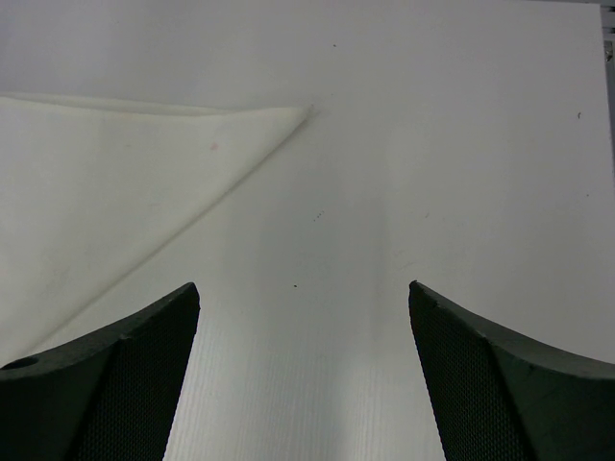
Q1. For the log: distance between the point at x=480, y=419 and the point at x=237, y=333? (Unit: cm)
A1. around 29.0 centimetres

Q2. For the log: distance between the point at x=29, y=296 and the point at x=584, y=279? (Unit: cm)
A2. around 53.6 centimetres

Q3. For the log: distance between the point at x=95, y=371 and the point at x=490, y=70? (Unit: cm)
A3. around 45.7 centimetres

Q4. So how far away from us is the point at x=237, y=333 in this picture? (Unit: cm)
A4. around 35.1 centimetres

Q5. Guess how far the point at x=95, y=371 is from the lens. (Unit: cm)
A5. around 7.5 centimetres

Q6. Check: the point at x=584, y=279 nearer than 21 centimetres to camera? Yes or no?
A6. no

